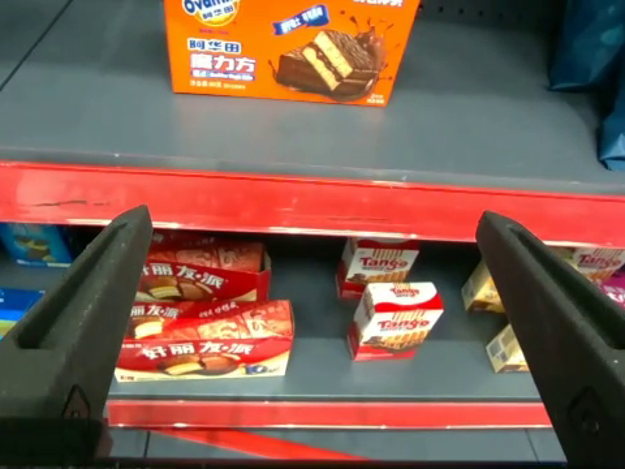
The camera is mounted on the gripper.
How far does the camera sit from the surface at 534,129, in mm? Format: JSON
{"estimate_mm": 374}
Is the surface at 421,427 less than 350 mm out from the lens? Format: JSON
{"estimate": false}
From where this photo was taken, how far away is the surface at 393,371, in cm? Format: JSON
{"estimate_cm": 65.4}
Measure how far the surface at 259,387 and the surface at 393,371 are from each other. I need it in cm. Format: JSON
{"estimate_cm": 20.4}
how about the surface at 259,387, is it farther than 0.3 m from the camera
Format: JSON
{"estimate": true}
